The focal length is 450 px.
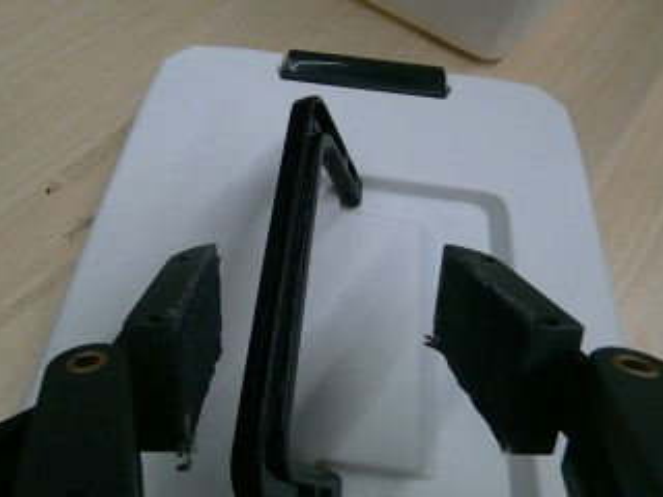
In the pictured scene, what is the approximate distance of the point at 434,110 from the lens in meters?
0.19

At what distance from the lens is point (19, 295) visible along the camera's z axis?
6.22 inches

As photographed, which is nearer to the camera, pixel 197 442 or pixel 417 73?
pixel 197 442

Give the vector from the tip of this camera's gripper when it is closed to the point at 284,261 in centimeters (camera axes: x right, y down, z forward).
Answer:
(-1.0, -0.4, -1.2)

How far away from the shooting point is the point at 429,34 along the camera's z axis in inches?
9.53

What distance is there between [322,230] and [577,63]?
18.6cm

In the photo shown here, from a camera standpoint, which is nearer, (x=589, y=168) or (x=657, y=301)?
(x=657, y=301)

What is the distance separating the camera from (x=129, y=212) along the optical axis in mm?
152

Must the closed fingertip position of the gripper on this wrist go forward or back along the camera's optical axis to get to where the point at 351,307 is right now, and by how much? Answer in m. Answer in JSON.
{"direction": "forward", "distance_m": 0.030}

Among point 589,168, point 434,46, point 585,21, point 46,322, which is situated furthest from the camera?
point 585,21

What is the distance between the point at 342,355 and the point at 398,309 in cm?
2.4

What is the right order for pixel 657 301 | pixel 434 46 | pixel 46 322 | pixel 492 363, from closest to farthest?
pixel 492 363
pixel 46 322
pixel 657 301
pixel 434 46

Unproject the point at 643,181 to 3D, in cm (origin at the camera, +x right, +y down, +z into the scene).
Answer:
(14.0, -3.1, 21.6)

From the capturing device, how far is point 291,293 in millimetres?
101

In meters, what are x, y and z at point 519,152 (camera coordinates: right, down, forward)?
(0.072, -0.037, 0.181)

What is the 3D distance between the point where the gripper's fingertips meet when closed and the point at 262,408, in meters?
0.04

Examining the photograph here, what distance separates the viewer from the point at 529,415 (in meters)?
0.07

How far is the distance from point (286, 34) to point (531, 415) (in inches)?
8.75

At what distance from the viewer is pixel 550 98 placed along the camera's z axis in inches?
7.76

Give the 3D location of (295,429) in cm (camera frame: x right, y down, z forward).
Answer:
(-1.0, 5.0, 12.4)

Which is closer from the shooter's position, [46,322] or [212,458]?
[212,458]

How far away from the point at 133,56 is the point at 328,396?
0.19m

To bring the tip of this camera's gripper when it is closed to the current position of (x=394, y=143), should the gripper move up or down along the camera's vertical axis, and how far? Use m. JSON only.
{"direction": "up", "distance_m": 0.048}

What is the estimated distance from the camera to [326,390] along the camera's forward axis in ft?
0.43

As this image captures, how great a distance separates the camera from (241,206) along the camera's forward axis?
6.19 inches

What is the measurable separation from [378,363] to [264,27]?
0.623 feet

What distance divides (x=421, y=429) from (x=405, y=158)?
0.314 ft
